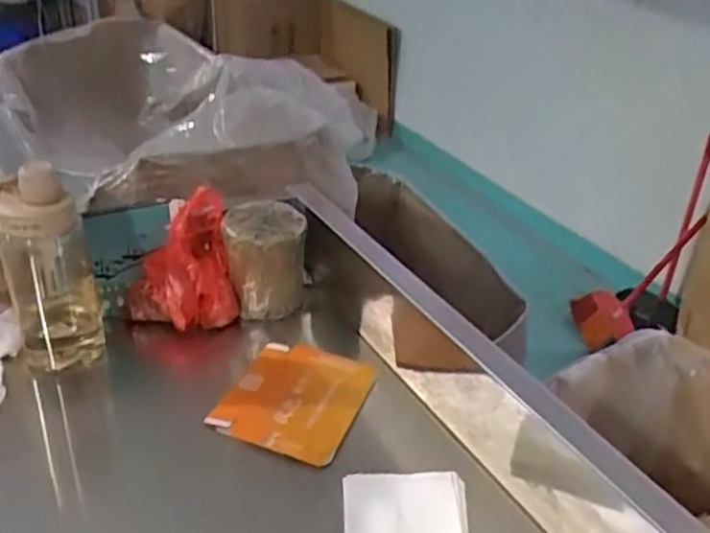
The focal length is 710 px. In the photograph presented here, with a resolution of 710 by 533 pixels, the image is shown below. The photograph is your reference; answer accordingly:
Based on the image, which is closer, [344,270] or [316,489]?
[316,489]

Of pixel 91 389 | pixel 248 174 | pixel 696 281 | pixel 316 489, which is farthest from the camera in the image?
pixel 696 281

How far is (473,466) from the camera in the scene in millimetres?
631

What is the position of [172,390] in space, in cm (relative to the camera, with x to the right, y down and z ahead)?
(-19.3, 13.1, 74.7)

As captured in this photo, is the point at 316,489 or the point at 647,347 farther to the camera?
the point at 647,347

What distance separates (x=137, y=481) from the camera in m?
0.69

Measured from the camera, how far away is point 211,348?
31.46 inches

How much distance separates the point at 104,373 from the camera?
0.75 meters

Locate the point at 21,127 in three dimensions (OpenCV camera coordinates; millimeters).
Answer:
(-501, -210, 1064)

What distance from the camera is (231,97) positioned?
3.321 ft

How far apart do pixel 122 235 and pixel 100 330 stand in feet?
0.35

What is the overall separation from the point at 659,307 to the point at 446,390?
1.72 m

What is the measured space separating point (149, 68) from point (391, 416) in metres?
0.85

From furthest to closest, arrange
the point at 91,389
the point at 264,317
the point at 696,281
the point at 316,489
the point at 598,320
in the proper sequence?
1. the point at 598,320
2. the point at 696,281
3. the point at 264,317
4. the point at 91,389
5. the point at 316,489

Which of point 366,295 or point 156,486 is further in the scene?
point 366,295

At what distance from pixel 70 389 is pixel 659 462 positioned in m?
0.83

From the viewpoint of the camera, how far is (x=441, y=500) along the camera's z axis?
59.9cm

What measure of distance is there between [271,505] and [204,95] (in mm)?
751

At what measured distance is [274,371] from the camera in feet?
2.42

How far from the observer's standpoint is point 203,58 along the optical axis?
3.825 ft

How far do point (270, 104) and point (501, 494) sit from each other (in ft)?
2.13

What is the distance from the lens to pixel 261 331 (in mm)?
817

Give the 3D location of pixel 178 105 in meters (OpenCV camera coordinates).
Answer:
(-0.298, -0.272, 1.197)
